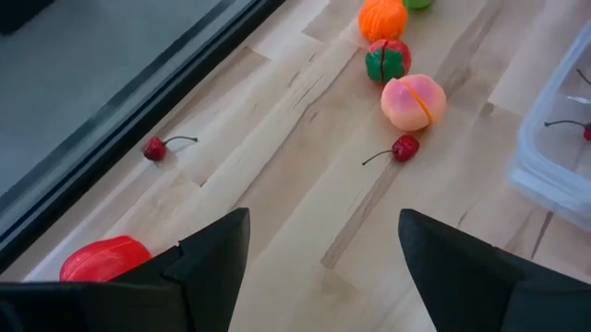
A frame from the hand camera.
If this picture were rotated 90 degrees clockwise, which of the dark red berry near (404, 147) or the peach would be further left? the dark red berry
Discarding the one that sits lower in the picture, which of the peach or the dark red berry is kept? the peach
